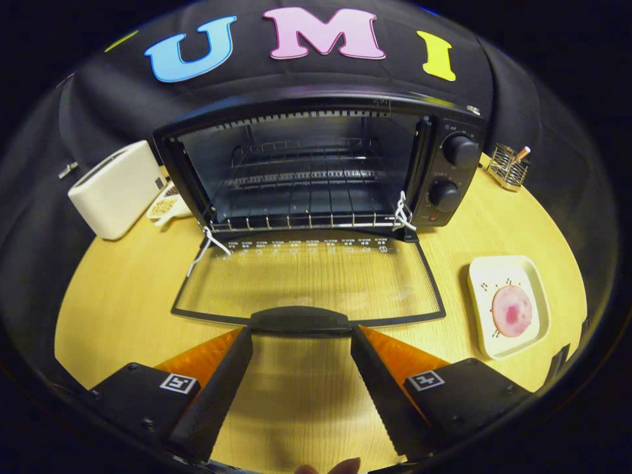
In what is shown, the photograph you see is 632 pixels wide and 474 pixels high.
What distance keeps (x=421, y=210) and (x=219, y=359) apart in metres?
0.271

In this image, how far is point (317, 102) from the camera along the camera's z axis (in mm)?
142

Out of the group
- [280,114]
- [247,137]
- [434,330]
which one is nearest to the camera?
[280,114]

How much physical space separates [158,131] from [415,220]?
32.1cm

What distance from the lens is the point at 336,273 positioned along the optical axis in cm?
25.2

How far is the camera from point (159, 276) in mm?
255

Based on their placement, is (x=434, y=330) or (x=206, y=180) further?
(x=206, y=180)

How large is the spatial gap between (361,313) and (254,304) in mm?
121

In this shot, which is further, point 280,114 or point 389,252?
point 389,252

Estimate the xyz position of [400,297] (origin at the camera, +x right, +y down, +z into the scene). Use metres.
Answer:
(0.099, 0.079, 0.227)

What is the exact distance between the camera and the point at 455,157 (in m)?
0.171

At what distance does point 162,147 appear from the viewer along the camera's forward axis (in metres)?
0.157

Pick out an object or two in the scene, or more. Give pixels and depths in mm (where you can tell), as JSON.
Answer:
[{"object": "black toaster oven", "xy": [451, 171], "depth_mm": 198}, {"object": "white pop-up toaster", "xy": [116, 191]}, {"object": "round pink slice", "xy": [511, 311]}, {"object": "cream square plate", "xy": [484, 276]}, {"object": "small dish", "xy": [165, 207], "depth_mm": 333}, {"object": "wire holder", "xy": [507, 168]}]

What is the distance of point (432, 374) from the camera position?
65 millimetres

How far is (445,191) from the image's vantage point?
21.1 centimetres

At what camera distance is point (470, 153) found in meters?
0.164

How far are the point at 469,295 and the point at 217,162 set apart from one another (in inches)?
15.72

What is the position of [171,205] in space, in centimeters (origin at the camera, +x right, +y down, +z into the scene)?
(-27.0, -7.3, 33.7)
